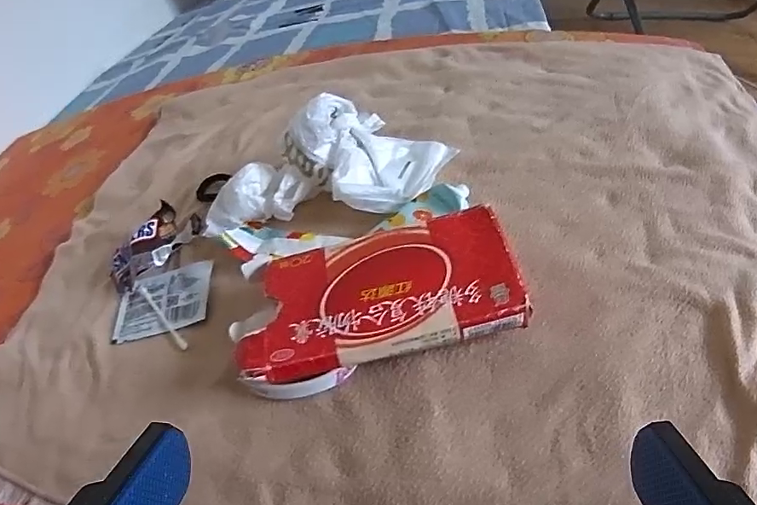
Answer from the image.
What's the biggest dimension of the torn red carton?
13.1 cm.
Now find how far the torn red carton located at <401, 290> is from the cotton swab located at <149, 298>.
19.3 cm.
